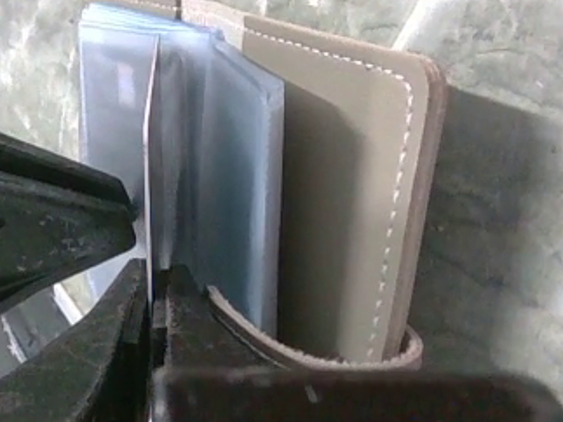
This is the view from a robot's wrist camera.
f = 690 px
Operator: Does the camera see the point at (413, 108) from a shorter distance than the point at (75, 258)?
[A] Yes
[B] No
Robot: [A]
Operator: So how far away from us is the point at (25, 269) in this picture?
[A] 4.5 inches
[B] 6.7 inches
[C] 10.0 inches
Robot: [B]
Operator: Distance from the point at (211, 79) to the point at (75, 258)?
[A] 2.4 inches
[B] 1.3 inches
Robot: [A]
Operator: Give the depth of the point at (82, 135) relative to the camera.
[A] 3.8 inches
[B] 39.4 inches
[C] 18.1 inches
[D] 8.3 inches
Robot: [D]
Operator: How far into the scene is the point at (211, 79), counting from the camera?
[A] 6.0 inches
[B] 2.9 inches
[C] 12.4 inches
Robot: [A]
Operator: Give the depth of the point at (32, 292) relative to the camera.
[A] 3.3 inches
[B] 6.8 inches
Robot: [B]
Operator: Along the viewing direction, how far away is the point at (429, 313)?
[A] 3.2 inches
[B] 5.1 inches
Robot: [B]
